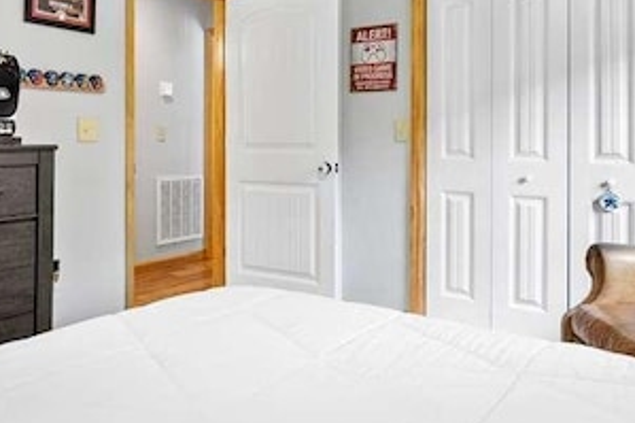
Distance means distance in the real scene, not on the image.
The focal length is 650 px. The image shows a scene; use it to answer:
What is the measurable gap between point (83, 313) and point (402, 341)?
2.17 meters

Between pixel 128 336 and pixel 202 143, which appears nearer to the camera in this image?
pixel 128 336

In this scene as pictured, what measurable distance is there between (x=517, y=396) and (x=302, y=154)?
2.68 m

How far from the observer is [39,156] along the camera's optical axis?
96.1 inches

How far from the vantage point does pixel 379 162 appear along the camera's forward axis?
3780 millimetres

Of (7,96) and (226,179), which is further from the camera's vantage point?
(226,179)

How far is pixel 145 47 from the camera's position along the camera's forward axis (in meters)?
5.07

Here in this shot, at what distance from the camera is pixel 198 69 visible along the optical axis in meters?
5.66

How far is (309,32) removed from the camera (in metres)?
3.63

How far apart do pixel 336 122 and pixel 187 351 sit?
247cm

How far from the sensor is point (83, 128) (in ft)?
10.1

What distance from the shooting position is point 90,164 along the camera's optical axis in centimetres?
315

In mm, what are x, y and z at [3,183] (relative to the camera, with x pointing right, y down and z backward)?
(-1174, -103, -2315)

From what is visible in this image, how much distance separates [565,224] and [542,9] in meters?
1.05

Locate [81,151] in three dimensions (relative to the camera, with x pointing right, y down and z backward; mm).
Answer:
(-1171, -296, -3098)

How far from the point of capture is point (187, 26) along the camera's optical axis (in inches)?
216

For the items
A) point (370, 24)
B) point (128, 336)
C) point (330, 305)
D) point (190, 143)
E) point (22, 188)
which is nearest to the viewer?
point (128, 336)

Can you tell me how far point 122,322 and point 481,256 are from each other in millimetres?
2402

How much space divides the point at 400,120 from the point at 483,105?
1.52 ft

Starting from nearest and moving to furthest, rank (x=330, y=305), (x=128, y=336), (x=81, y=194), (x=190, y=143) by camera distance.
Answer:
(x=128, y=336), (x=330, y=305), (x=81, y=194), (x=190, y=143)

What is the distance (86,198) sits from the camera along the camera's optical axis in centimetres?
314

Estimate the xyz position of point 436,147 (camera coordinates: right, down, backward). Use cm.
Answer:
(63, -36, -360)

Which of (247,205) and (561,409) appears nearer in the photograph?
(561,409)
